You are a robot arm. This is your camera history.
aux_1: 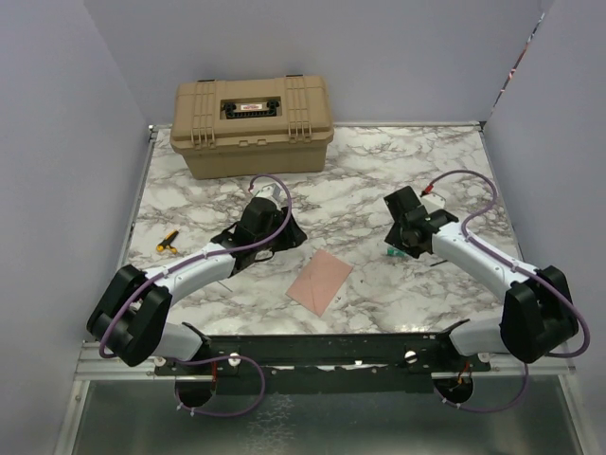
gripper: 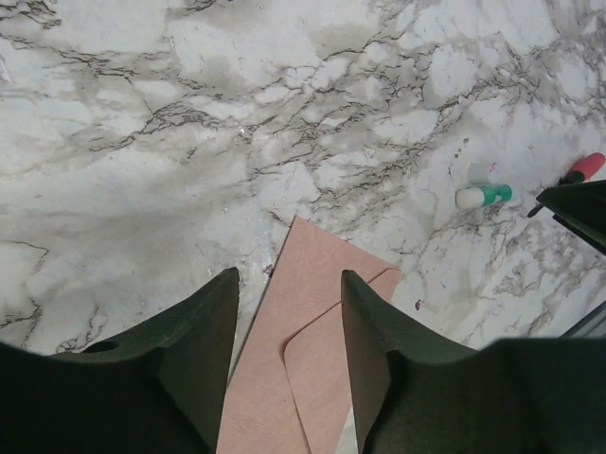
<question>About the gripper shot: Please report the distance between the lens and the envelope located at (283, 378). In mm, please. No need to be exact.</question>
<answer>Roughly 249 millimeters</answer>
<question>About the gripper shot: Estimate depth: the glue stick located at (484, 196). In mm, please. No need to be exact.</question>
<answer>Roughly 330 millimeters</answer>
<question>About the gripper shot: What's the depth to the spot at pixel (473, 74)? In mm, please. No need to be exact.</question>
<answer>Roughly 339 millimeters</answer>
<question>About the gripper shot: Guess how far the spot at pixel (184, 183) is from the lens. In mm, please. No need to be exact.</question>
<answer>Roughly 203 millimeters</answer>
